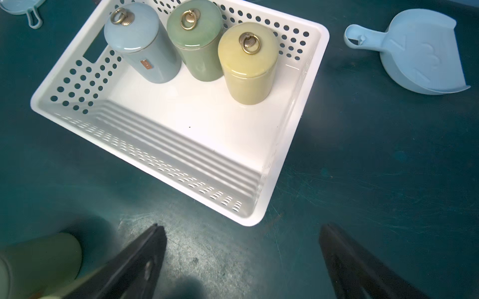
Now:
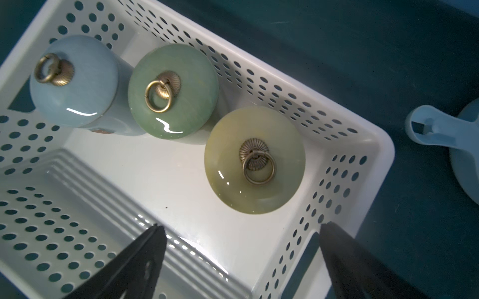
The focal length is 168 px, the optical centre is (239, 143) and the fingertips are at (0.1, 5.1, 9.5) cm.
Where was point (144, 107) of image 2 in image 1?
[177, 31]
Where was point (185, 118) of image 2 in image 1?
[204, 32]
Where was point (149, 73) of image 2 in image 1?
[180, 13]
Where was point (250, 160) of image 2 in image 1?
[245, 40]
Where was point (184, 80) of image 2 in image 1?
[202, 11]
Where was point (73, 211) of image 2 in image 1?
[119, 138]
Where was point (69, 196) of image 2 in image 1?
[115, 131]
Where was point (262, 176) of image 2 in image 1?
[253, 49]
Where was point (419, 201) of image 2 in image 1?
[368, 94]
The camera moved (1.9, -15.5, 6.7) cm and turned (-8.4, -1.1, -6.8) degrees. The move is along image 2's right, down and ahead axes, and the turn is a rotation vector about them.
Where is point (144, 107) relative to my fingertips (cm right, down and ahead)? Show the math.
In image 1: (177, 31)
Lens distortion: small, but non-square pixels can throw off triangulation
Depth by eye ≈ 13.7 cm
Right of the camera ≈ -7.8 cm
Down from the camera ≈ -2.7 cm
From the fingertips = (right, down, depth) - fingertips = (-7.8, -2.7, 13.7) - (0.1, 5.1, 9.5) = (-7.9, -7.8, 4.2) cm
Between the fingers? no
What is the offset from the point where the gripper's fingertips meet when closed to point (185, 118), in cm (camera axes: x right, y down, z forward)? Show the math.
In image 1: (204, 32)
Lens distortion: small, but non-square pixels can throw off triangulation
Depth by eye ≈ 13.7 cm
Right of the camera = (x - centre x) * depth / focal length = (185 - 239) * 13.7 / 168 = -4.4 cm
Down from the camera = (y - centre y) * depth / focal length = (118 - 143) * 13.7 / 168 = -2.0 cm
From the fingertips = (right, down, depth) - fingertips = (-4.4, -2.0, 13.7) - (0.1, 5.1, 9.5) = (-4.5, -7.1, 4.2) cm
Between the fingers? no
